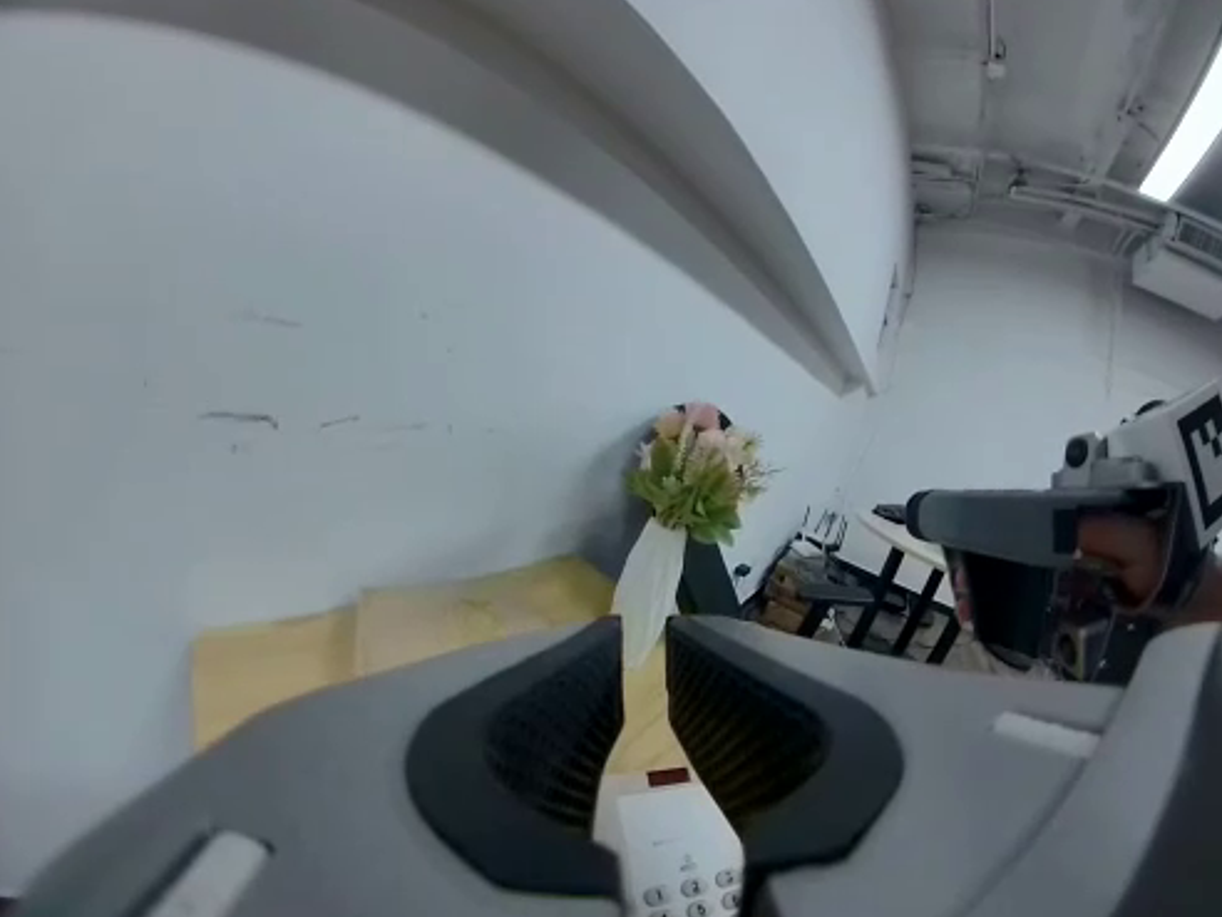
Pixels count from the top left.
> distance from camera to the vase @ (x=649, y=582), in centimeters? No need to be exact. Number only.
43
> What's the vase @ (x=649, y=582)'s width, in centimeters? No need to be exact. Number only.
7
